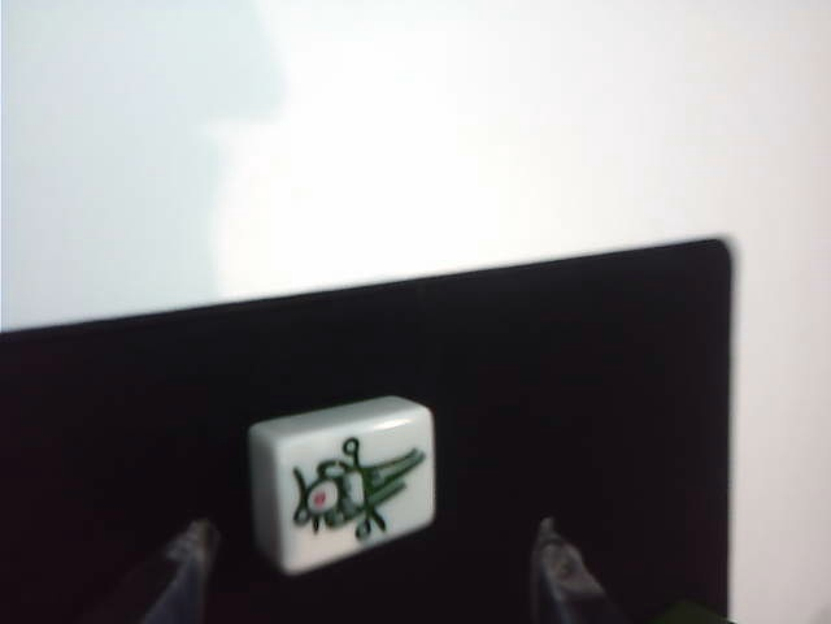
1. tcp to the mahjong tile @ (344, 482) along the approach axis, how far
roughly 4.1 cm
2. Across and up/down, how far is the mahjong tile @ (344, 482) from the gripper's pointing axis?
1.1 cm to the left, 2.7 cm down
